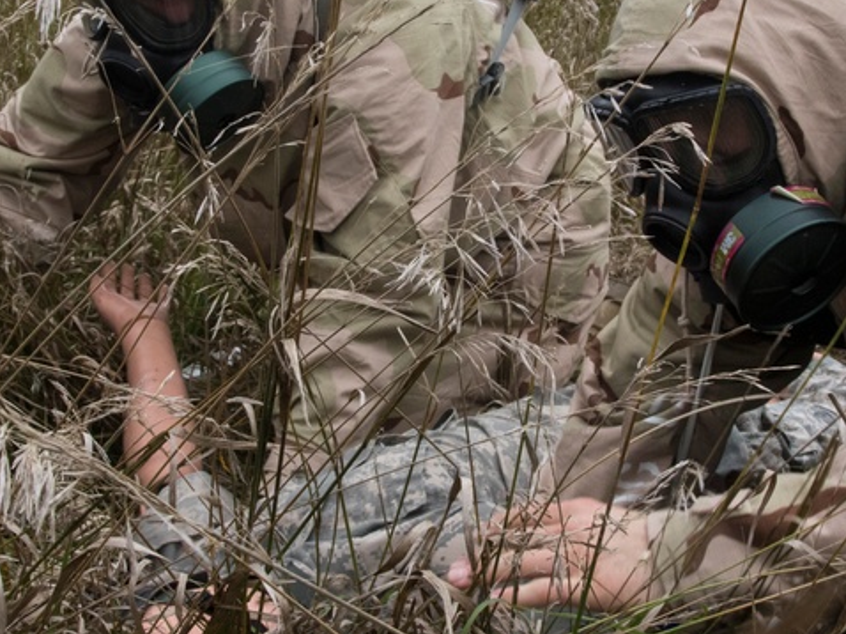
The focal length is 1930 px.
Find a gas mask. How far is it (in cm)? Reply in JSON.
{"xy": [726, 199], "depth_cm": 176.2}
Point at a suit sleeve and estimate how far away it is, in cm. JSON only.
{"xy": [52, 146], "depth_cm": 240.5}
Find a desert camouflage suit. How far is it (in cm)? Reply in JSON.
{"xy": [338, 151], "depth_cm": 220.2}
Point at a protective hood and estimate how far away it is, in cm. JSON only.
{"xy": [772, 45], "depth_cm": 174.4}
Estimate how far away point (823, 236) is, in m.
1.722
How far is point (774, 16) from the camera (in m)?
1.753
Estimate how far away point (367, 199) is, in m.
2.222
